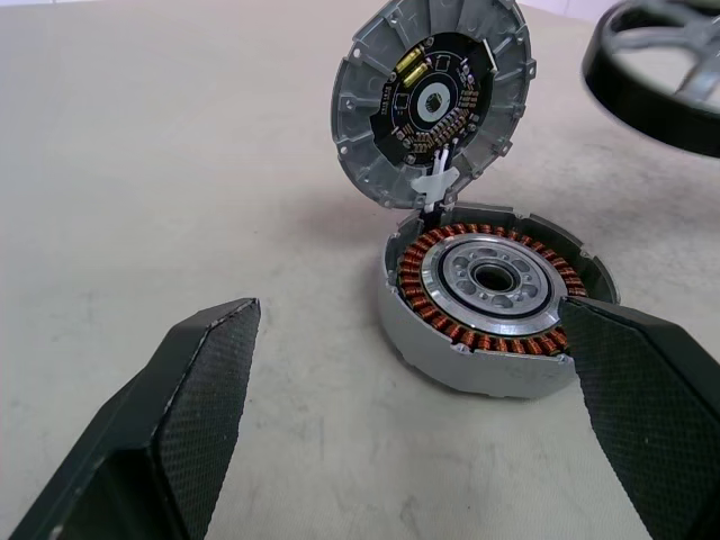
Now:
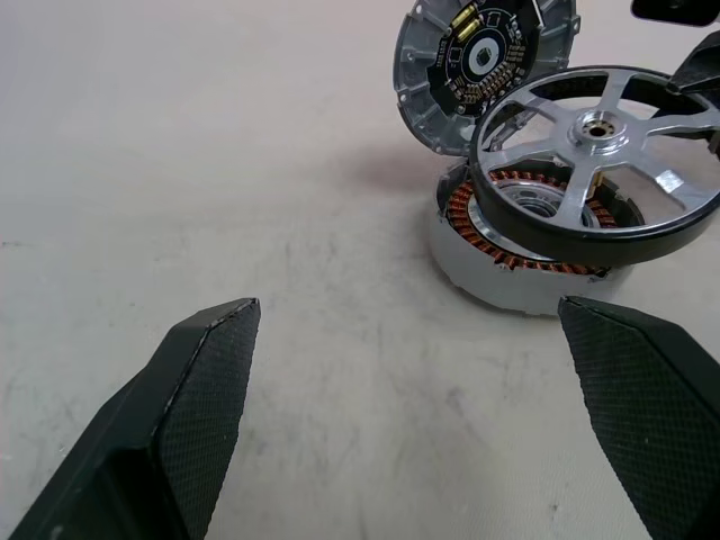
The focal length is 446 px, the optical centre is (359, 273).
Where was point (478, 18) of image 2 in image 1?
[426, 62]
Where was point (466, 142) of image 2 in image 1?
[417, 194]
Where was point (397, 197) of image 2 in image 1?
[344, 252]
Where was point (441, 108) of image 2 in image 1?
[388, 159]
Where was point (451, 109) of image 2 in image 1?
[400, 159]
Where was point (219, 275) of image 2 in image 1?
[131, 358]
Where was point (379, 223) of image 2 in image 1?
[324, 285]
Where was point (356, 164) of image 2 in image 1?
[298, 214]
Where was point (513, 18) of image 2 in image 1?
[464, 62]
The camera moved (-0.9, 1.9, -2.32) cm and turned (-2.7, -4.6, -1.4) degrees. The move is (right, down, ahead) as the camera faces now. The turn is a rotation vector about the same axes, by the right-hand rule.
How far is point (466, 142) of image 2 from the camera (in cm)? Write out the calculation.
In image 1: (417, 194)
Lens distortion: small
Without the rotation = (417, 194) rotated by (2.7, 4.6, 1.4) degrees = (457, 173)
Disparity in y = 173 - 142 = 31 px
Pixels from centre = 173 - 273 = -100 px
Depth = (focal length · move down - pixels from centre · move ahead) / disparity = (446 · 1.9 - (-100) · (-2.32)) / 31 = (847.4 - 232) / 31 = 615.4 / 31 = 19.9 cm
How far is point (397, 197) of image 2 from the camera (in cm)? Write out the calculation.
In image 1: (344, 252)
Lens distortion: small
Without the rotation = (344, 252) rotated by (2.7, 4.6, 1.4) degrees = (381, 231)
Disparity in y = 231 - 197 = 34 px
Pixels from centre = 231 - 273 = -42 px
Depth = (focal length · move down - pixels from centre · move ahead) / disparity = (446 · 1.9 - (-42) · (-2.32)) / 34 = (847.4 - 97.44) / 34 = 749.96 / 34 = 22.1 cm
